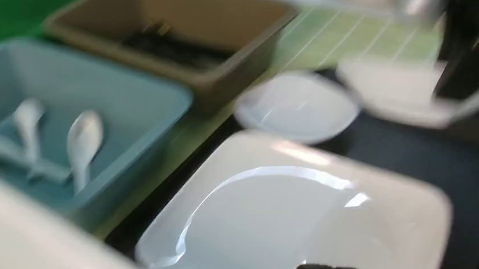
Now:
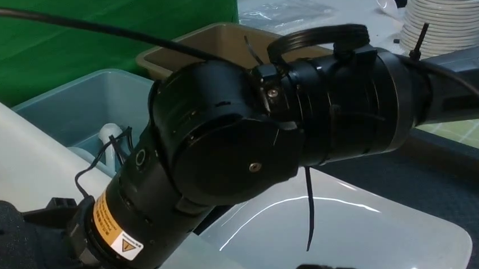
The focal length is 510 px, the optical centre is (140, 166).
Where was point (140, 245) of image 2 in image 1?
out of view
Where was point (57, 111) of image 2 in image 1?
out of view
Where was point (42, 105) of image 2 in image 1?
out of view
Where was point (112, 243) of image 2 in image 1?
out of view
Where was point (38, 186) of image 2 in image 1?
out of view
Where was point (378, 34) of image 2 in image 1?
out of view
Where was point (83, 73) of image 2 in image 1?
out of view
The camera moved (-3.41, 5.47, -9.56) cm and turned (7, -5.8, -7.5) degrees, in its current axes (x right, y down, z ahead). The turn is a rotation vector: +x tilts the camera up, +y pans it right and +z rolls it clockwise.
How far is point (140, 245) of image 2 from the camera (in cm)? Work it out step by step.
Match in image 1: out of view, so can't triangulate
Estimated depth ≈ 29.7 cm
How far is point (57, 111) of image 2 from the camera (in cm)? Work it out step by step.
Match in image 1: out of view, so can't triangulate
Estimated depth ≈ 78.6 cm
